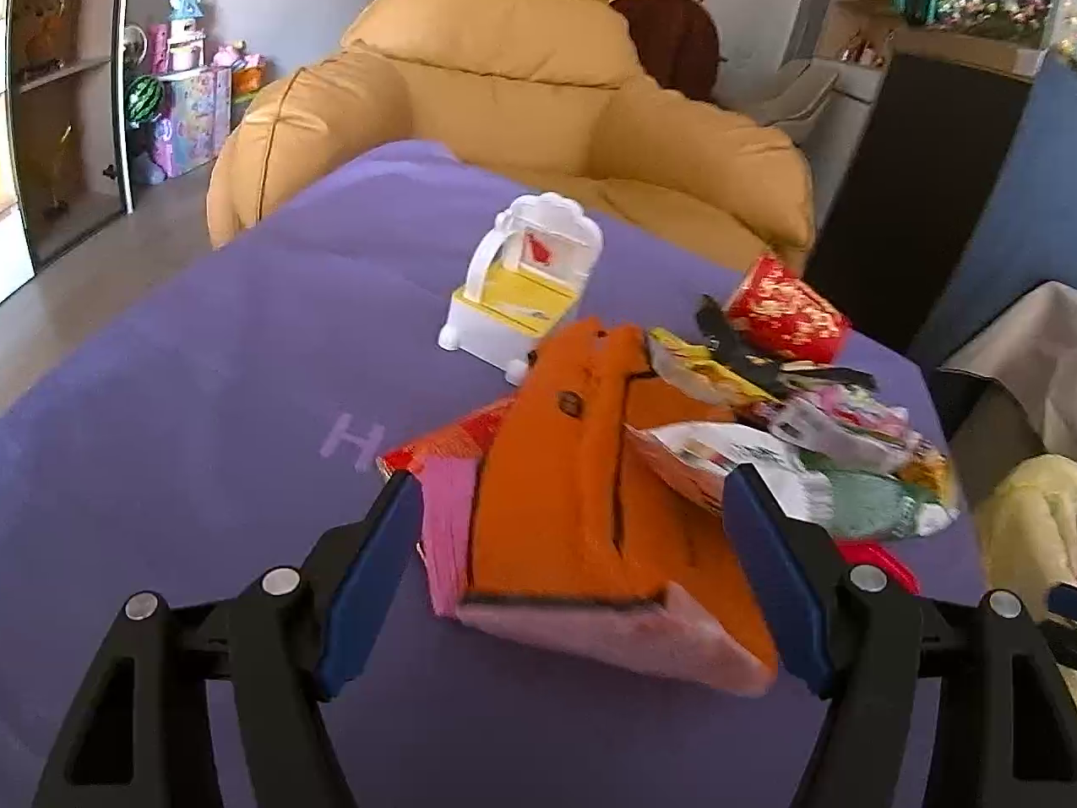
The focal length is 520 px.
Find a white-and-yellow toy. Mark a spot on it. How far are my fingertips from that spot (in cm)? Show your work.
Where the fingertips would meet: at (568, 485), depth ~ 13.1 cm
White-and-yellow toy: at (524, 292), depth ~ 28.6 cm
Ahead = object depth - fingertip depth = 28.6 - 13.1 = 15.5 cm
Right of the fingertips ~ -2.5 cm
Down from the fingertips ~ -6.7 cm
Distance = sqrt(ahead**2 + right**2 + down**2) = sqrt(15.5**2 + (-2.5)**2 + (-6.7)**2) = 17.1 cm
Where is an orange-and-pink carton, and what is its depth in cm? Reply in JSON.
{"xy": [584, 511], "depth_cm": 13.6}
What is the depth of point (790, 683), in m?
0.169
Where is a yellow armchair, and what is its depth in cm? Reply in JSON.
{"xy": [508, 90], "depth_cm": 82.9}
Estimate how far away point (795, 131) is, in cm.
242.5
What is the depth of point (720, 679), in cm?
13.1
